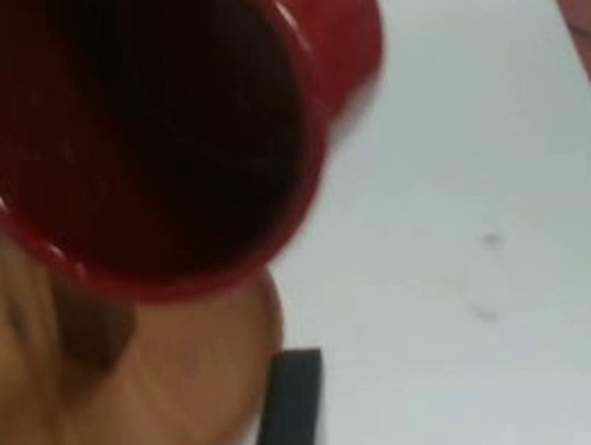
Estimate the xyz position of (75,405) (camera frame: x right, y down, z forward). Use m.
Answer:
(-0.087, 0.072, 0.557)

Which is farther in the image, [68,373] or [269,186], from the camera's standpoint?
[68,373]

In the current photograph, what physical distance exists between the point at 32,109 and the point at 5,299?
8.56 inches

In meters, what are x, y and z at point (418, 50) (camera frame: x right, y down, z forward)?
(0.063, -0.088, 0.690)

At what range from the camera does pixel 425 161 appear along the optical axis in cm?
64.5

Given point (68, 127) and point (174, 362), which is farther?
point (174, 362)

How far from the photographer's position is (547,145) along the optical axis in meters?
0.65

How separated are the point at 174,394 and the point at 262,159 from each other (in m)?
0.17

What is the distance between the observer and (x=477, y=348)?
582mm

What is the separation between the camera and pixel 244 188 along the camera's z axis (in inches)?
16.55

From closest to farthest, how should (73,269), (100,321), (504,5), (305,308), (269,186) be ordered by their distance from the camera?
(73,269), (269,186), (100,321), (305,308), (504,5)

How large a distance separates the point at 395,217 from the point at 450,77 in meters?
0.10

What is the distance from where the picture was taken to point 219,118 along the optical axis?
429mm

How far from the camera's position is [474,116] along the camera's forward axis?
663mm

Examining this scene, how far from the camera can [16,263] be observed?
59.4 centimetres

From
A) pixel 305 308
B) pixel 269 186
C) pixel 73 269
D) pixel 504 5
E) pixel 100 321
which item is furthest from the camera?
pixel 504 5

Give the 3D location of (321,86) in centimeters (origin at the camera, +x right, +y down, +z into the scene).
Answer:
(0.6, -3.2, 32.0)

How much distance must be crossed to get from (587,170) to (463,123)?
6.5cm

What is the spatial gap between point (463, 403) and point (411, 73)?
188 millimetres

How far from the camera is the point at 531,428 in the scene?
559 millimetres

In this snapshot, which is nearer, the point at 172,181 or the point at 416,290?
the point at 172,181

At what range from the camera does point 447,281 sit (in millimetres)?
603

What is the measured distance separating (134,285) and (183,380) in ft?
0.68
